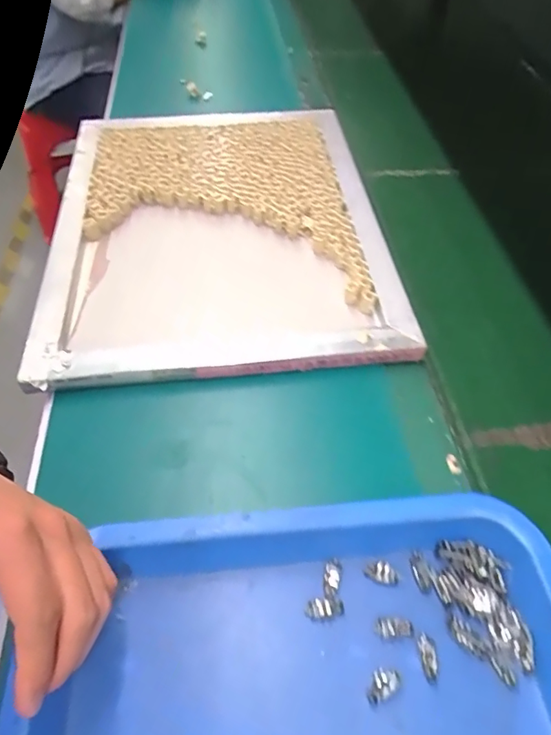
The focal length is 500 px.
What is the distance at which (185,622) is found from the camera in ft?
1.115

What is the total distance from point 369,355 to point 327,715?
278mm

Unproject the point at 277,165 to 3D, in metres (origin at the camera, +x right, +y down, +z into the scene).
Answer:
(0.003, -0.268, 0.663)

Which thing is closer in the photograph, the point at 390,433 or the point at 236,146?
the point at 390,433

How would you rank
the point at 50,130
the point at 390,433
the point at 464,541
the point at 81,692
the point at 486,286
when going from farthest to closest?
1. the point at 50,130
2. the point at 486,286
3. the point at 390,433
4. the point at 464,541
5. the point at 81,692

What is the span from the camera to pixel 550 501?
400 mm

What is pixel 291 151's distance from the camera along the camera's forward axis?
2.231ft

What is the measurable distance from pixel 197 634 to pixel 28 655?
13.1 centimetres

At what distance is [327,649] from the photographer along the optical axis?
0.328 meters

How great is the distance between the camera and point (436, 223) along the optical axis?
0.718 m

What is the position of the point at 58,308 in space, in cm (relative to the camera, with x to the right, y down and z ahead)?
(-21.5, -5.9, 49.7)

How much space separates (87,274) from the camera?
55.6cm

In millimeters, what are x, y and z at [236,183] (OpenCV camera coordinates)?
(-49, -231, 629)

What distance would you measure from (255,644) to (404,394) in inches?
9.40

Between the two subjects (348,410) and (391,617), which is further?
(348,410)

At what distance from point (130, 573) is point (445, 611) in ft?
0.711

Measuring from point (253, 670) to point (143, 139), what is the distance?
2.181ft

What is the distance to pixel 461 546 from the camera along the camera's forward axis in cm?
35.6

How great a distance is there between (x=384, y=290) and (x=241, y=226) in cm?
19.8

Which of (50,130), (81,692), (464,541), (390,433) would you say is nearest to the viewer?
(81,692)

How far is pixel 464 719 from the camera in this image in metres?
0.302

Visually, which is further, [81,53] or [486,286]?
[81,53]

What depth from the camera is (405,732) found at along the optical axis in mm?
298
